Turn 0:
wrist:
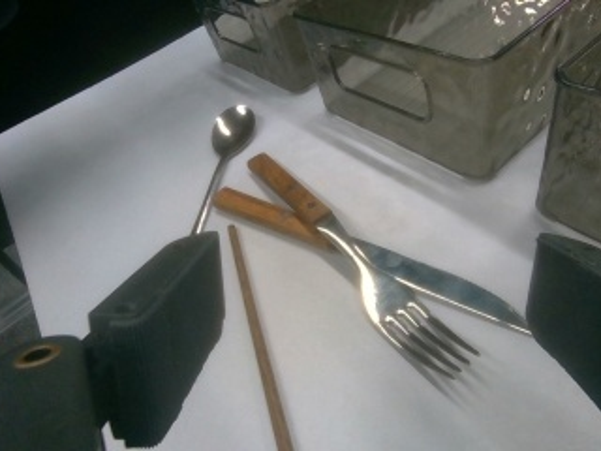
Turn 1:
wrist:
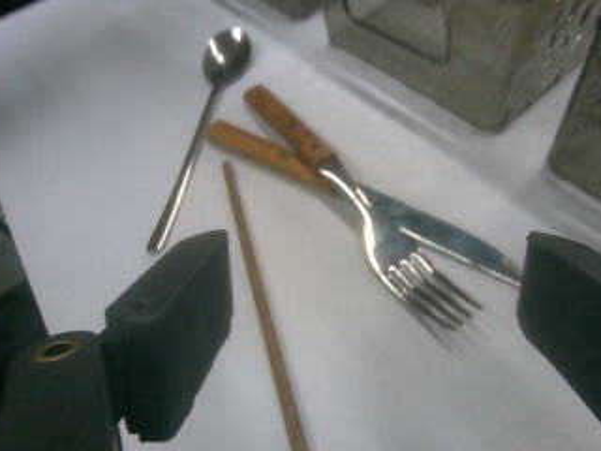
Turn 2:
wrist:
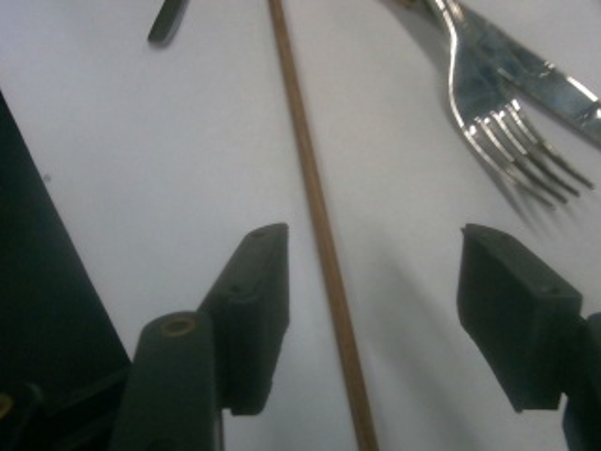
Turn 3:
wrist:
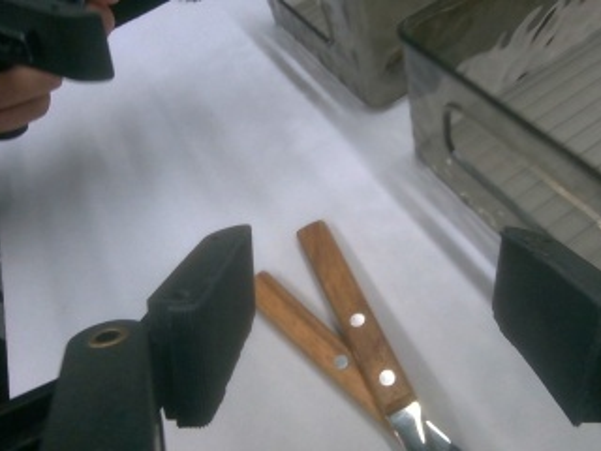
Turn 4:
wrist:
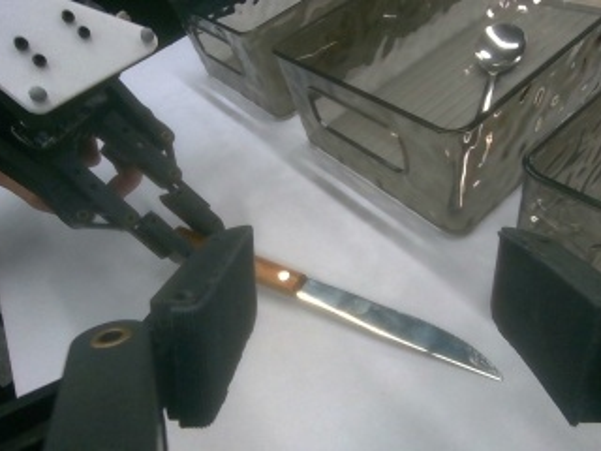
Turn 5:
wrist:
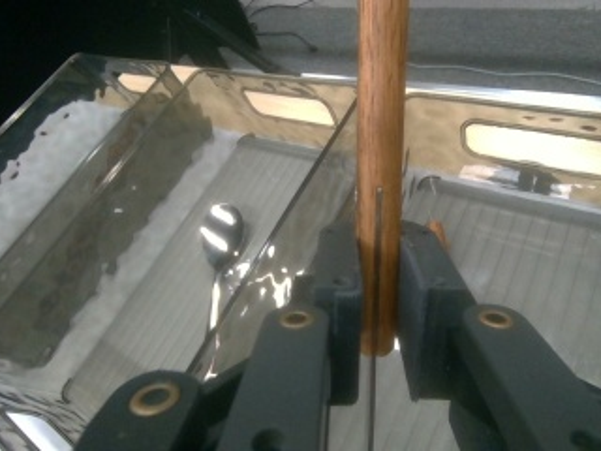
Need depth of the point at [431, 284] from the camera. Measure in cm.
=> 7.1 cm
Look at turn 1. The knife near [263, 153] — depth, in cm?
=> 23.6 cm
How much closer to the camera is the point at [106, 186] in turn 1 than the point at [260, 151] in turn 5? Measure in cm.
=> 10.0 cm
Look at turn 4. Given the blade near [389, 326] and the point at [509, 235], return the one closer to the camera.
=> the point at [509, 235]
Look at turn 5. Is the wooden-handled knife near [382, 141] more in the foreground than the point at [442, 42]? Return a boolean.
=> true
